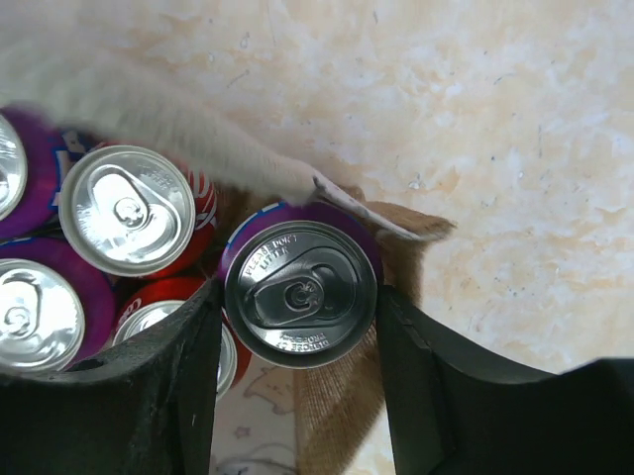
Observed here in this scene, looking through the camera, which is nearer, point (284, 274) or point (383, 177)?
point (284, 274)

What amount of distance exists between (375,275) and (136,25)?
23.6 centimetres

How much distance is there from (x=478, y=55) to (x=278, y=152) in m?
0.16

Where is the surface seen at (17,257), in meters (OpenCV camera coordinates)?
(-0.123, 0.007, 0.158)

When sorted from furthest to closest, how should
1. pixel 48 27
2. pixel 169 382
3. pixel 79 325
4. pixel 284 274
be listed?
1. pixel 48 27
2. pixel 79 325
3. pixel 284 274
4. pixel 169 382

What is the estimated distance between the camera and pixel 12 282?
15.6cm

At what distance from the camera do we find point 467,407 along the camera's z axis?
0.201 ft

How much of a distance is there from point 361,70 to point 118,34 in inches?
6.43

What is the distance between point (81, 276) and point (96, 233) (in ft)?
0.07

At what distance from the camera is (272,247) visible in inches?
5.50

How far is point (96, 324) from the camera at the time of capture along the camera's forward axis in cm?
16.7

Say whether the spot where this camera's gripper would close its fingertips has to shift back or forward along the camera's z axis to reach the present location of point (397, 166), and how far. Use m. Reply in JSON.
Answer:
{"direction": "forward", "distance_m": 0.135}

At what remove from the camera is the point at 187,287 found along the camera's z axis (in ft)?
0.58

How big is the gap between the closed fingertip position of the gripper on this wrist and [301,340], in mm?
18

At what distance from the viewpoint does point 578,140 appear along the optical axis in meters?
0.29

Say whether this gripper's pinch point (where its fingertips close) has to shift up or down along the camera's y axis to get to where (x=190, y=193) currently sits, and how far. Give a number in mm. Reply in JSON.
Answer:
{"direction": "up", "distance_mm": 40}

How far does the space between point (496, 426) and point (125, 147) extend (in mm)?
159

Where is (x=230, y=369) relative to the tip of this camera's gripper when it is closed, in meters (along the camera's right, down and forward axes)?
(-0.034, 0.036, 0.020)

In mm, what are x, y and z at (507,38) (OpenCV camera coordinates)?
(138, -147, 277)

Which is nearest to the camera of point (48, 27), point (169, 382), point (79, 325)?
point (169, 382)

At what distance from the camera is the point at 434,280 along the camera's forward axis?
0.30 metres

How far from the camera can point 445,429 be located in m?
0.07

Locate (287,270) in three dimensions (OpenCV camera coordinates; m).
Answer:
(-0.010, 0.011, 0.139)

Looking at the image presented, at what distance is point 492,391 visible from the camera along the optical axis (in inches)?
2.08

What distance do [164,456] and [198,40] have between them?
0.848ft

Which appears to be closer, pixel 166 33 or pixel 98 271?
pixel 98 271

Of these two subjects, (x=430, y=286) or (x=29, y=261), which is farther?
(x=430, y=286)
